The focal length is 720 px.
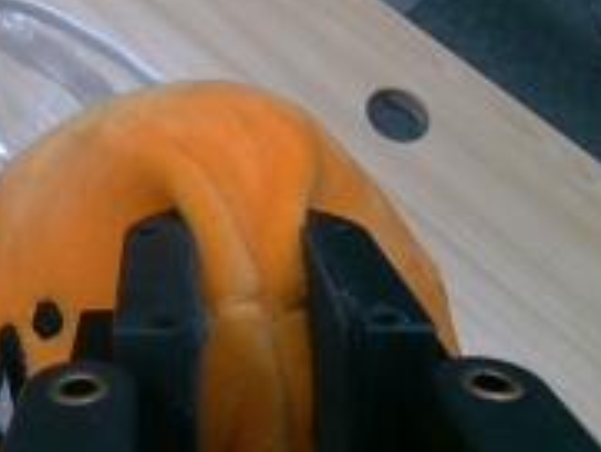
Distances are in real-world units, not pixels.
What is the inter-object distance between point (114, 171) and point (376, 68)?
481mm

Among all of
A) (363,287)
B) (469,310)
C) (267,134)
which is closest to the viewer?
(363,287)

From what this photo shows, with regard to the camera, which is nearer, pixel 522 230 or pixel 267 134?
pixel 267 134

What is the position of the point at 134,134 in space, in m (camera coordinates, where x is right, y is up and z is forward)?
(-0.029, 0.016, 0.123)

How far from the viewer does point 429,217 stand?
1.742 feet

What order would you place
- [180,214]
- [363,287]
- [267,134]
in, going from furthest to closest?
[267,134]
[180,214]
[363,287]

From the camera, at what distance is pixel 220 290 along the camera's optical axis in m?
0.093

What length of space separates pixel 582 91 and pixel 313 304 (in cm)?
159.4

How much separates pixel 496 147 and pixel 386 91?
9.2cm

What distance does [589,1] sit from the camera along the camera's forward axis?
5.537ft

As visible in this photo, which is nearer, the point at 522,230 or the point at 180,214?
the point at 180,214

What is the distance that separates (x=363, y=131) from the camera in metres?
0.549

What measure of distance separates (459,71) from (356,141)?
118mm

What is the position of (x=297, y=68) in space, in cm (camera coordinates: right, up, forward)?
(-0.4, 12.1, 56.0)

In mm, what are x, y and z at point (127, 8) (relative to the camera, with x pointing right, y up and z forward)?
(-134, 169, 543)

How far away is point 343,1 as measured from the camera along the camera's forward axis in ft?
1.975

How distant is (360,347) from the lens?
77 mm

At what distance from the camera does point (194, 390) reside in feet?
0.249

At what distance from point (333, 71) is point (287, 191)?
468 millimetres

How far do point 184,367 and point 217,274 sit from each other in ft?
0.070

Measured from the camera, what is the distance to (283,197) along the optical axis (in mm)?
110

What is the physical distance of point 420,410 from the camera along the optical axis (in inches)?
3.08

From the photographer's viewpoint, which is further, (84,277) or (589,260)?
(589,260)
